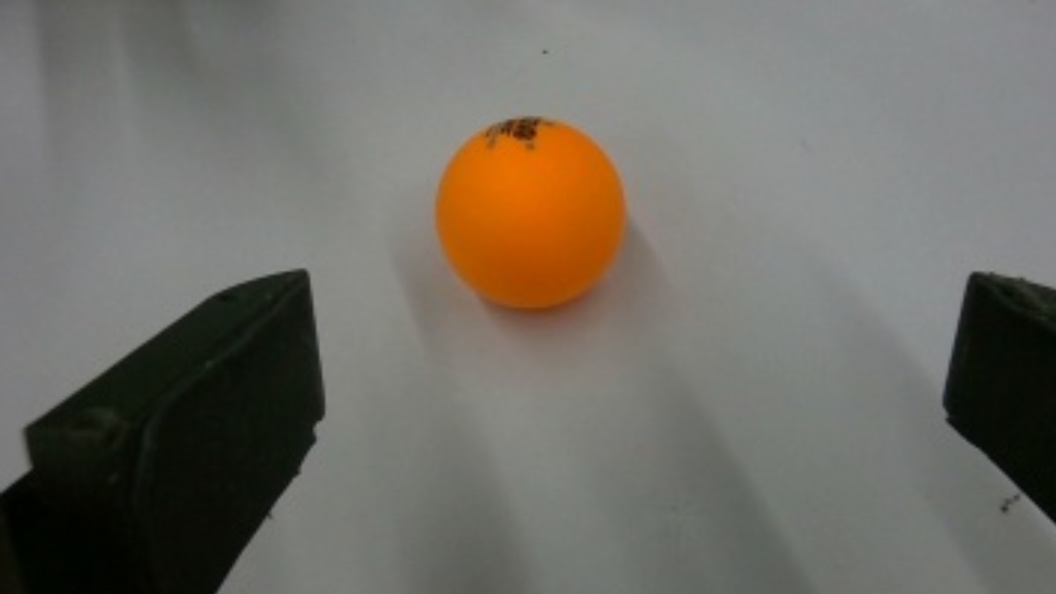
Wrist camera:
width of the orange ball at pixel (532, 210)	3.7 centimeters
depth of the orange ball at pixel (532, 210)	12.0 centimeters
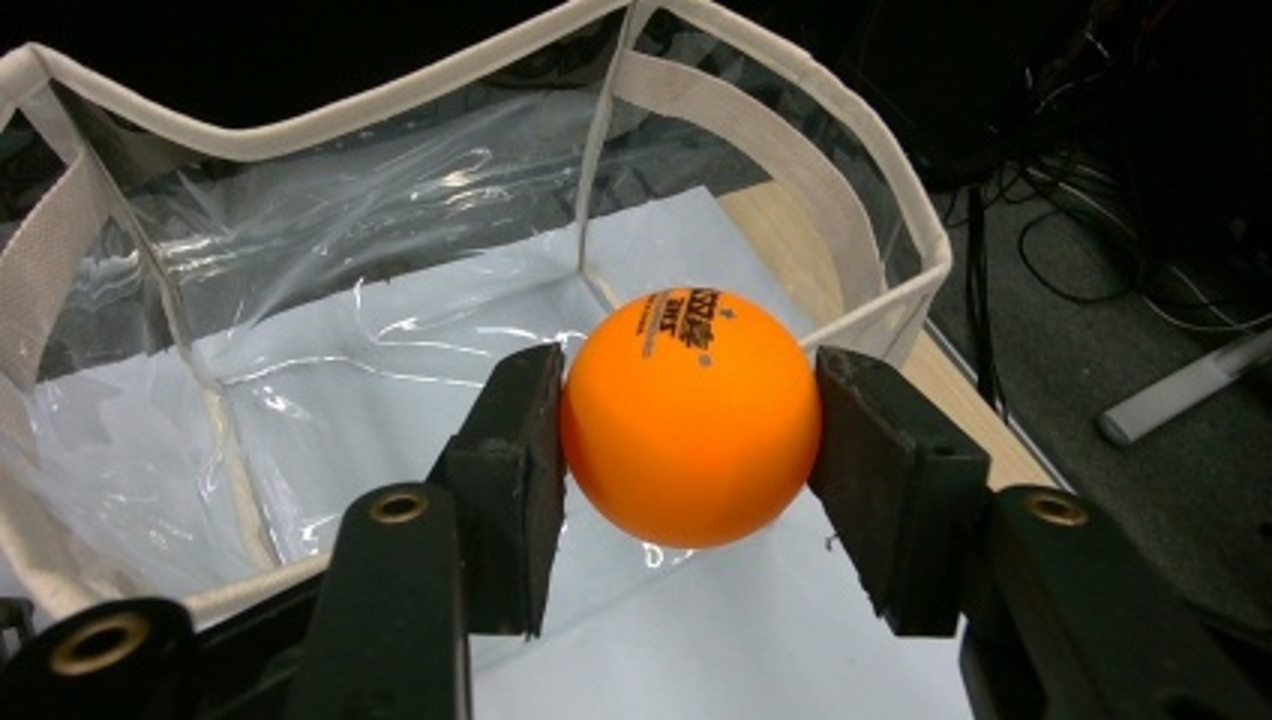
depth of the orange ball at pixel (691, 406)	7.2 centimeters
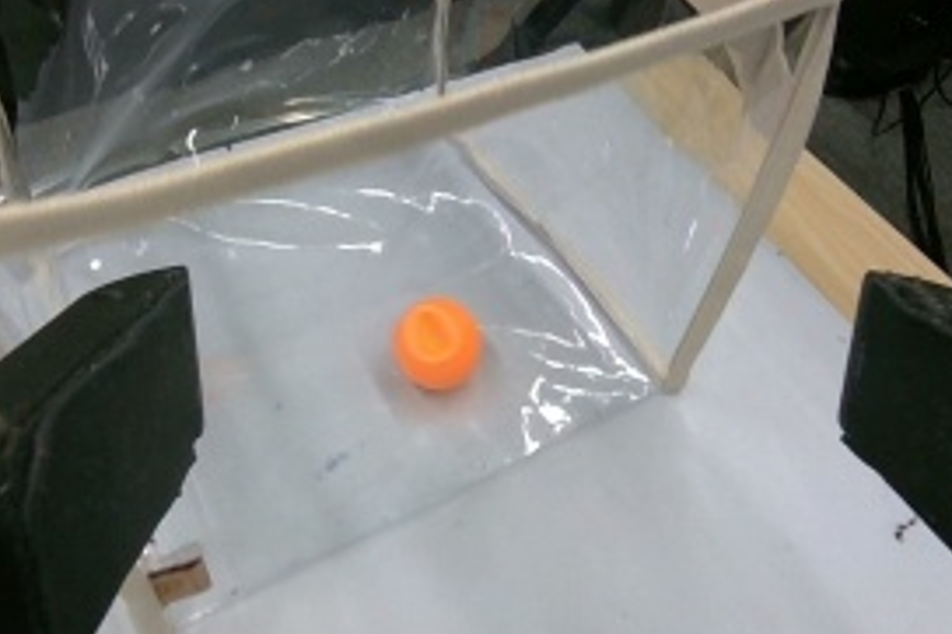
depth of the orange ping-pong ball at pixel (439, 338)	34.2 centimeters
